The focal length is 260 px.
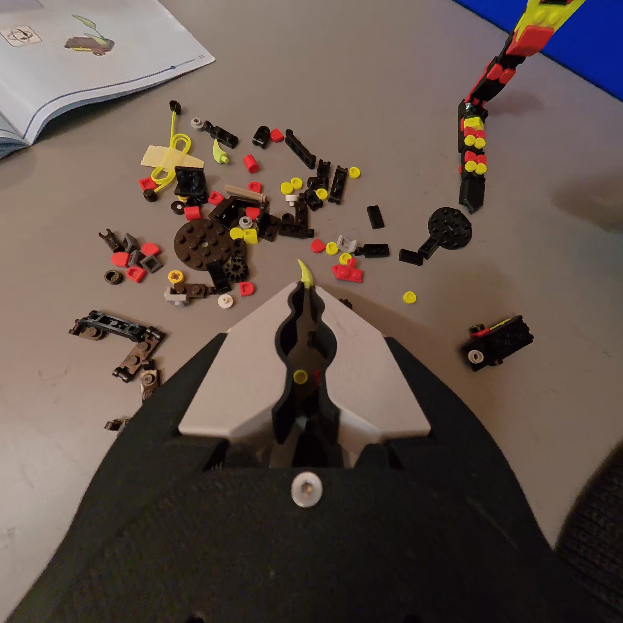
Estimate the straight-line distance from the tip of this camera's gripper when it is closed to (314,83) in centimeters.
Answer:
16.6

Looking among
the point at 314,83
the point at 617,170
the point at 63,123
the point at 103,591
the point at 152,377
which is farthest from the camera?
the point at 617,170

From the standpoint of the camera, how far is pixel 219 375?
0.08m

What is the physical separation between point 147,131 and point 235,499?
21.1cm

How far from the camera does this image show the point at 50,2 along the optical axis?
17.2 cm

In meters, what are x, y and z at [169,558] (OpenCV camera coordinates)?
(-0.023, 0.040, 0.042)

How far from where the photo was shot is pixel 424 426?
66 mm

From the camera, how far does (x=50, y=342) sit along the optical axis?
0.427 ft

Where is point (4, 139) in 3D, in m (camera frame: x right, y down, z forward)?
(-0.166, -0.093, 0.142)

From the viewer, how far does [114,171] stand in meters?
0.16

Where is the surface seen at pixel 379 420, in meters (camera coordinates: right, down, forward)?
(0.017, 0.028, 0.067)

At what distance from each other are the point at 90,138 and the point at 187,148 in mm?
57

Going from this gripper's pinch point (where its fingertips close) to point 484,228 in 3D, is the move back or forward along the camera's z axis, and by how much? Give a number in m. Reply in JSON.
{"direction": "forward", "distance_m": 0.040}

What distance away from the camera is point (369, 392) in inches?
2.93

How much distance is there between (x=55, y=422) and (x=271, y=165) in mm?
185

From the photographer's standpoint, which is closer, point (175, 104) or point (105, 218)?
point (105, 218)

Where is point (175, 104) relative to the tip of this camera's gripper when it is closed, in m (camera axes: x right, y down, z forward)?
(-0.089, -0.120, 0.018)

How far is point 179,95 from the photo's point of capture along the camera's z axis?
17.7 cm

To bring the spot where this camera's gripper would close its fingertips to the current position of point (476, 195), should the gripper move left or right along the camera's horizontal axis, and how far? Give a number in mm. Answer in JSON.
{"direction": "right", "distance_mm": 120}

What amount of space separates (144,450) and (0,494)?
0.12 meters

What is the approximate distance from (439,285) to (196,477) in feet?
0.56

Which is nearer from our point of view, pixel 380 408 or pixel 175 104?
pixel 380 408

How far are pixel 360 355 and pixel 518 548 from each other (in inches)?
2.10

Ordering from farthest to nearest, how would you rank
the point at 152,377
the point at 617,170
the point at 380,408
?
the point at 617,170
the point at 152,377
the point at 380,408

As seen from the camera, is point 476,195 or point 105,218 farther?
point 476,195

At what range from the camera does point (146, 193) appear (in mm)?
151

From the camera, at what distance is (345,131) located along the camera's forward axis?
0.634 ft
